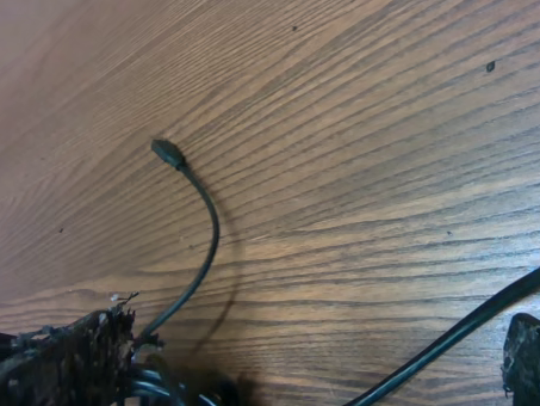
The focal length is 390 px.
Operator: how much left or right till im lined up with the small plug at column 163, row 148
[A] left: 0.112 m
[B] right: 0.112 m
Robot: A
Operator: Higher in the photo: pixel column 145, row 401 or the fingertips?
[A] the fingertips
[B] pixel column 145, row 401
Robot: A
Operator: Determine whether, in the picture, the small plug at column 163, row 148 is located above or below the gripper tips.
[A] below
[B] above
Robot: B
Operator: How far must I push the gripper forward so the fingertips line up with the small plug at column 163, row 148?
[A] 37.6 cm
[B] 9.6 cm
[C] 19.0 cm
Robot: C
